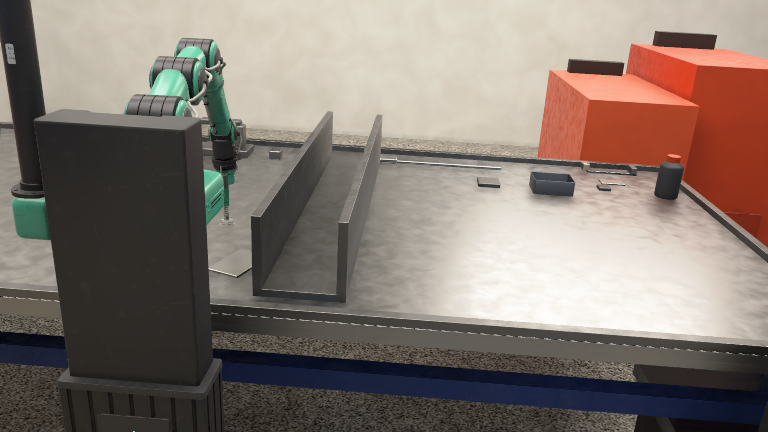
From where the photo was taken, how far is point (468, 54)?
6.54 meters

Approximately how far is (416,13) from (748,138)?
387.3 centimetres

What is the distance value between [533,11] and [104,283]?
5.99 meters

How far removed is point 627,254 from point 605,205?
47.8 cm

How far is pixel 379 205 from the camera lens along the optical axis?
2333 mm

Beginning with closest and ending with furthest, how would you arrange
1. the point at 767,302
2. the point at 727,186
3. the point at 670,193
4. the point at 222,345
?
the point at 767,302
the point at 670,193
the point at 222,345
the point at 727,186

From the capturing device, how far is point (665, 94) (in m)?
3.40

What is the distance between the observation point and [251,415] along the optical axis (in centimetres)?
250.5

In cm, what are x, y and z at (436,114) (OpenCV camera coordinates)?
(55.4, -107.1, 677.3)

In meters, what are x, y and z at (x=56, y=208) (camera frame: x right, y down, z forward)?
(-0.548, -0.013, 1.073)

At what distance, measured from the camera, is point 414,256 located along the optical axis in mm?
1925

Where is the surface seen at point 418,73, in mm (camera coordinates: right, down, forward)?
(357, -1474, 6636)

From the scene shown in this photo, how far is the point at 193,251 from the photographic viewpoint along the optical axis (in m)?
1.10

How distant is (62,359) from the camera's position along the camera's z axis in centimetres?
168.4

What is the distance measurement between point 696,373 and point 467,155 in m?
1.44

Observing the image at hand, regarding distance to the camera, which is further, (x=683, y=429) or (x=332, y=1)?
(x=332, y=1)

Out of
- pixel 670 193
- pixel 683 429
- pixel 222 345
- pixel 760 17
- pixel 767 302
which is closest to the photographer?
pixel 683 429

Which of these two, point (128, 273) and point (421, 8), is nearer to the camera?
point (128, 273)

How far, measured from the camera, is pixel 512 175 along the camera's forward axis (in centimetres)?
278.4

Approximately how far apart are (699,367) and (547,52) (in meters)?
5.43

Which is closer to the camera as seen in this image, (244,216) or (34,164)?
(34,164)

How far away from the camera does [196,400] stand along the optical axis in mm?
1174

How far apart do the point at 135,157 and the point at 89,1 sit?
21.303 feet
